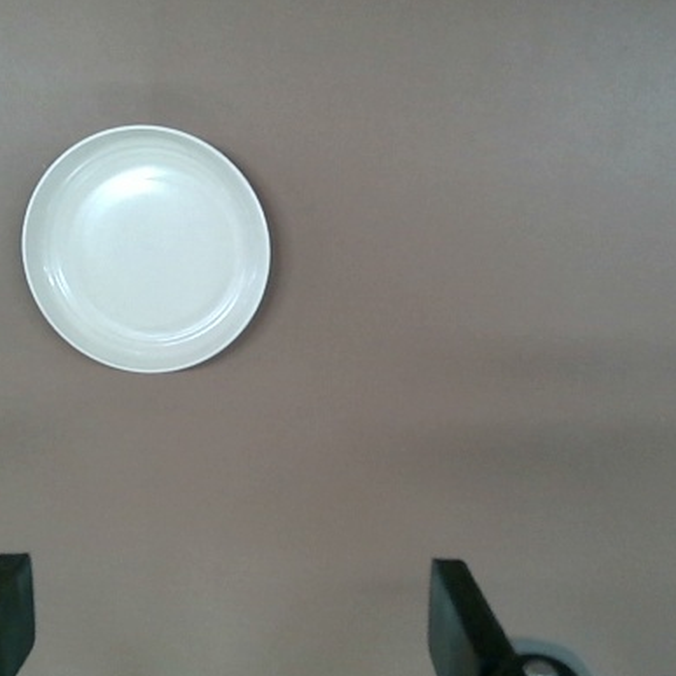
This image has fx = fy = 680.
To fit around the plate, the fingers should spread 0.199 m.
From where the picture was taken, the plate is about 0.559 m away.
